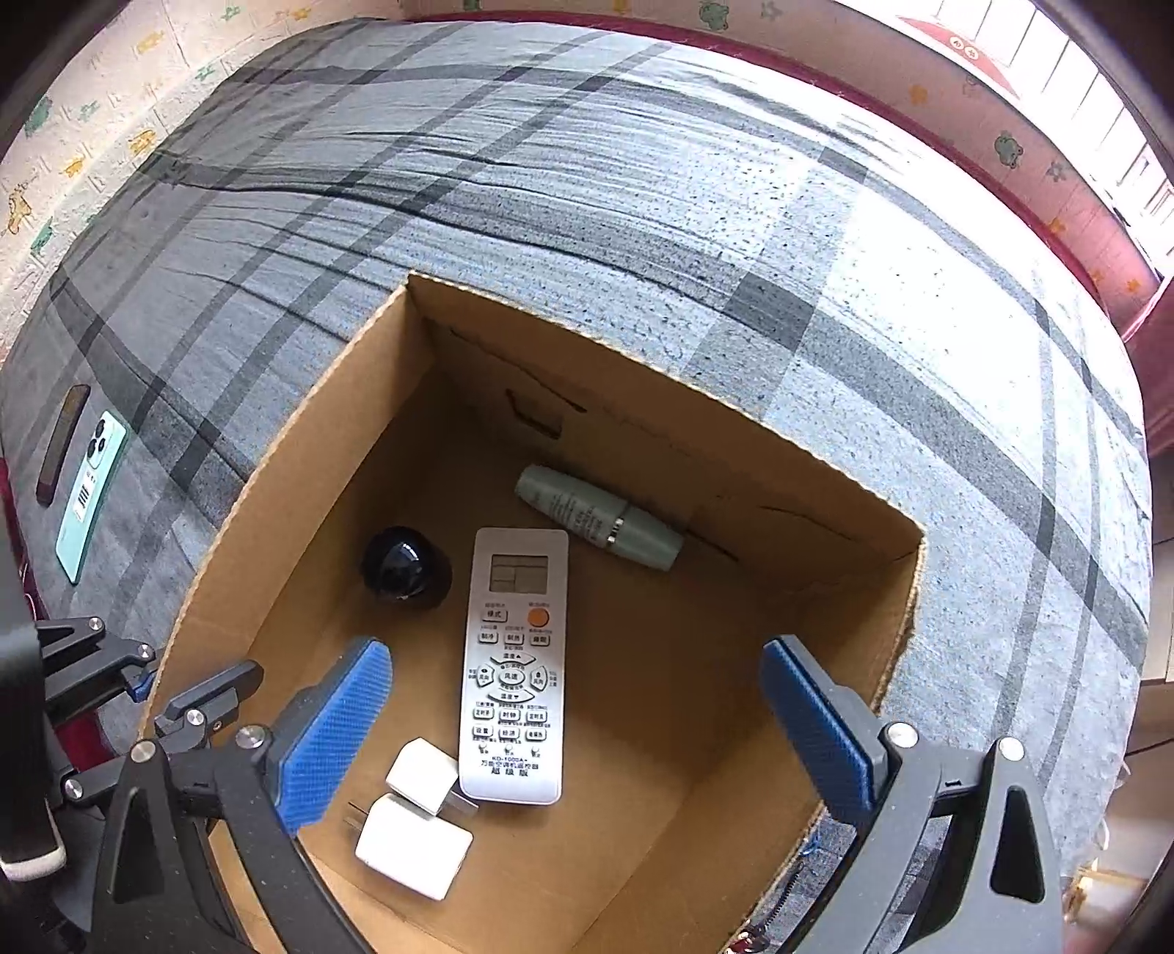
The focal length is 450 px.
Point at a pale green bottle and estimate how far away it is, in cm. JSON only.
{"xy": [597, 516], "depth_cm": 21.6}
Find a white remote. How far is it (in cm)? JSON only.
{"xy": [513, 660], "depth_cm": 19.8}
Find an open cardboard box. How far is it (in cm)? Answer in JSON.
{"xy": [309, 410], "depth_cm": 13.9}
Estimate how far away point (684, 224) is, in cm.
29.6
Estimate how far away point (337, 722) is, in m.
0.078
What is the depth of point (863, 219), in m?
0.306
